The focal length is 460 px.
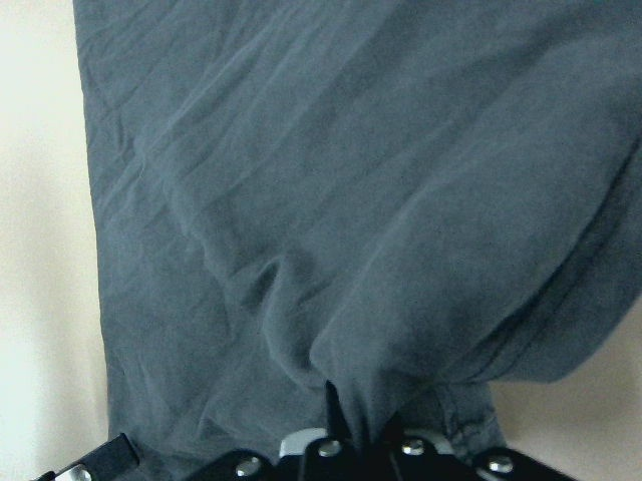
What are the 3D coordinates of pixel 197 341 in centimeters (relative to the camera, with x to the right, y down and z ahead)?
(-7.8, 6.4, 28.9)

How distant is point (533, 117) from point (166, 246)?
233 mm

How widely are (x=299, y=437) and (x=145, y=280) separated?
0.737ft

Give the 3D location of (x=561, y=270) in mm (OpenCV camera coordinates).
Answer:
(88, 12, 171)

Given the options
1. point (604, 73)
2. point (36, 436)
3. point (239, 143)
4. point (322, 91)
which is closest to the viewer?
point (604, 73)

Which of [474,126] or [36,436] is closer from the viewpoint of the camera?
[474,126]

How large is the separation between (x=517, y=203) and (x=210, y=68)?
20.5 cm

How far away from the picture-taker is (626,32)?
16.9 centimetres

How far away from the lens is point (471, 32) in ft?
0.65

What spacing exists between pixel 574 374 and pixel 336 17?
194 mm

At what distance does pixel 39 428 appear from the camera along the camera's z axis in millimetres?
384

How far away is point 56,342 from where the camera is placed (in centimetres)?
37.2

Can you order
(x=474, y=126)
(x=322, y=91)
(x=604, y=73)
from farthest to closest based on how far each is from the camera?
(x=322, y=91) > (x=474, y=126) > (x=604, y=73)

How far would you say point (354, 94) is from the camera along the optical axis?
0.738 ft

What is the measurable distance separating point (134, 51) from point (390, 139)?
218 millimetres

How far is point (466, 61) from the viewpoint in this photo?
19.9 centimetres

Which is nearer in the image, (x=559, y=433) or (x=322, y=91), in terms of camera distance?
(x=559, y=433)

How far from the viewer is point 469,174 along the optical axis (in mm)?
182

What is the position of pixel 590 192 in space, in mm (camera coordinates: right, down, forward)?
(96, -16, 165)

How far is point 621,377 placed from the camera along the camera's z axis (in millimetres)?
177

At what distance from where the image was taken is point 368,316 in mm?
167

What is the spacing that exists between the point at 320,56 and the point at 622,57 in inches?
5.17

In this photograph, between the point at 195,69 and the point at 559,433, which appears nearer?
the point at 559,433
